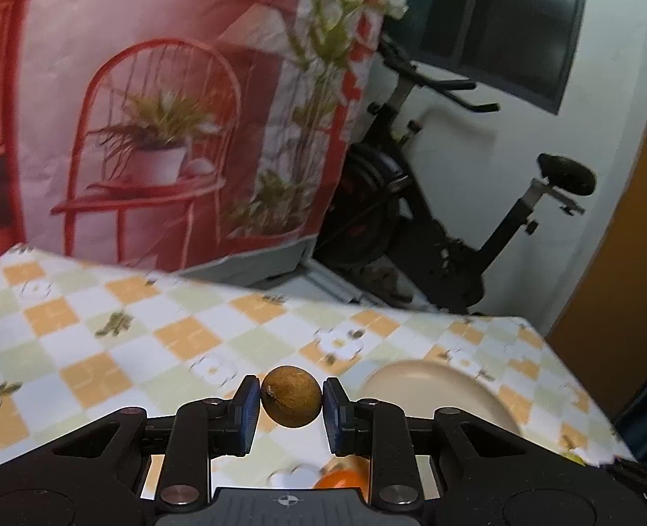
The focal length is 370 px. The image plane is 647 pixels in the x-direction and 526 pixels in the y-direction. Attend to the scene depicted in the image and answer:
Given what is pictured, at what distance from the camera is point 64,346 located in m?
0.296

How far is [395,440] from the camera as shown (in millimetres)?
81

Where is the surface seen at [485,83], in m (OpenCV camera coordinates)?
(0.709, -0.784, 1.365)

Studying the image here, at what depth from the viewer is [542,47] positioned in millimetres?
1152

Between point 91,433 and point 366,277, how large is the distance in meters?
1.517

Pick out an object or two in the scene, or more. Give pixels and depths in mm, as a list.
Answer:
- small brown round fruit (291, 403): 139 mm
- desk (98, 359): 300 mm

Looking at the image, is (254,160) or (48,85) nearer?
(48,85)

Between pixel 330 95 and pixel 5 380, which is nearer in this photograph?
pixel 5 380

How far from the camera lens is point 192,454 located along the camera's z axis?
0.231 feet

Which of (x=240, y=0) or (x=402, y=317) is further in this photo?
(x=240, y=0)

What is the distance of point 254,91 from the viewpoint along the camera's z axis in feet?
2.850

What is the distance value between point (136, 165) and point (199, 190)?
0.661ft

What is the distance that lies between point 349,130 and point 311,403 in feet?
4.049

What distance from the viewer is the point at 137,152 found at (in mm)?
696

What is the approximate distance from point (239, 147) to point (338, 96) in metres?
0.408

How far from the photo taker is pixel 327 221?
1497 millimetres

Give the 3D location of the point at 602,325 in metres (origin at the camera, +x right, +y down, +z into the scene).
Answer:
(0.699, 0.131, 0.720)

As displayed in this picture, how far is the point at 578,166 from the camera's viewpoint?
2.817ft
